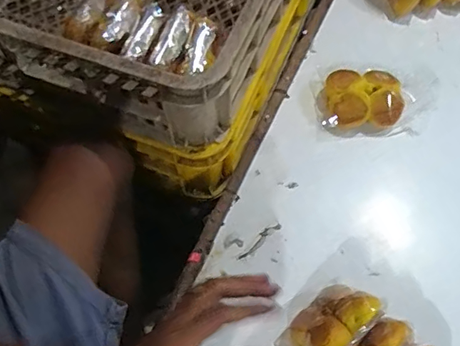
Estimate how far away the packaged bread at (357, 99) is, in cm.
76.3
